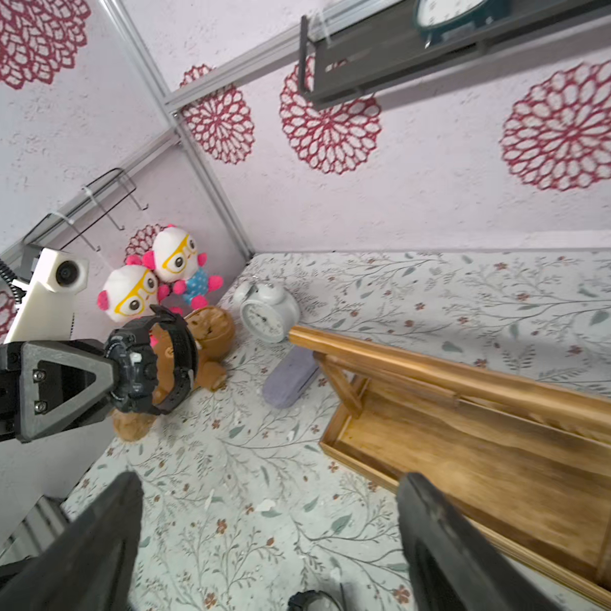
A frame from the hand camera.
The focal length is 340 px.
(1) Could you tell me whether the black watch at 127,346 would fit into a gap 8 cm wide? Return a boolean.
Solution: true
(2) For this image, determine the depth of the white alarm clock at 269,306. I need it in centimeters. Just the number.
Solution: 61.8
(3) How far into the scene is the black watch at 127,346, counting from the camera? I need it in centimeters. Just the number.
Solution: 24.6
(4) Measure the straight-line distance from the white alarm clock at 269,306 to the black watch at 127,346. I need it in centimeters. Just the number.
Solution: 38.6
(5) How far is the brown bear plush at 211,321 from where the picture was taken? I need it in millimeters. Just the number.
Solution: 706
